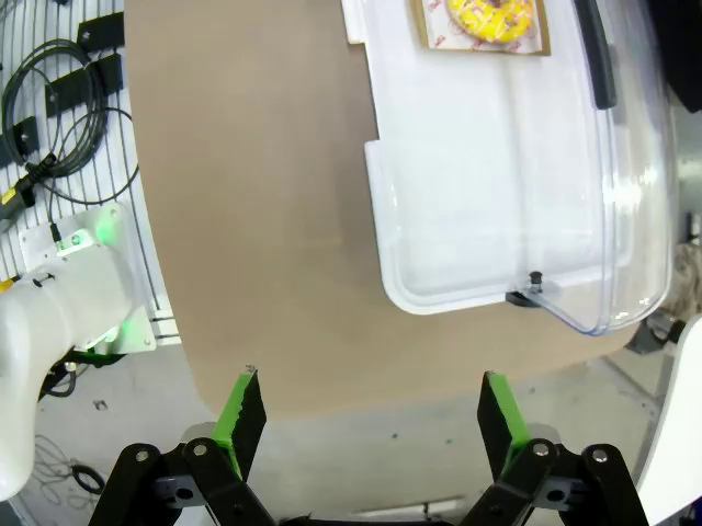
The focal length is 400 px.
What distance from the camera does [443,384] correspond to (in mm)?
459

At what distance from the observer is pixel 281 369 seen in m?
0.44

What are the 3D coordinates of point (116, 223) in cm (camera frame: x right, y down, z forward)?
(-35.6, -7.3, 52.6)

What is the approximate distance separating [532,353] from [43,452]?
2.35 meters

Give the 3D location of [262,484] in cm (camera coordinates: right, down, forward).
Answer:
(-38.3, 91.2, 150.0)

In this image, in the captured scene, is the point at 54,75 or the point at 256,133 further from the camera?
the point at 54,75

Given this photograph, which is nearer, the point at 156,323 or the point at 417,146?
the point at 417,146

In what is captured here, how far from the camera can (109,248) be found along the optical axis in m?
0.52

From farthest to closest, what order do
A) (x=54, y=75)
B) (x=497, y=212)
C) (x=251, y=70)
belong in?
1. (x=54, y=75)
2. (x=497, y=212)
3. (x=251, y=70)

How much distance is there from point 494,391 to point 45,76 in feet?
2.41

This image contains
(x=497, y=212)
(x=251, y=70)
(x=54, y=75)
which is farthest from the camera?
(x=54, y=75)

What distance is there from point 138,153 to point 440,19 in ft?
1.14

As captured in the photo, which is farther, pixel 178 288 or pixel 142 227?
pixel 142 227

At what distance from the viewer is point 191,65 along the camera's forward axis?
0.35m

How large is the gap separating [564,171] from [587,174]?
34 millimetres

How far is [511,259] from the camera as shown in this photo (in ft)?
1.35

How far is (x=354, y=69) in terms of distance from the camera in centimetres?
36.2

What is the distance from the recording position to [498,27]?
32.3 centimetres

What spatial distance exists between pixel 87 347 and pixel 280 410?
0.987 feet

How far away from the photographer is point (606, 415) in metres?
1.45

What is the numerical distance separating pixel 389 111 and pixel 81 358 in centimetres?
52.9

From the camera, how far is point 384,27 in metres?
0.34

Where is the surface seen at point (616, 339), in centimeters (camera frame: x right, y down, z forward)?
(36.5, 9.4, 45.8)
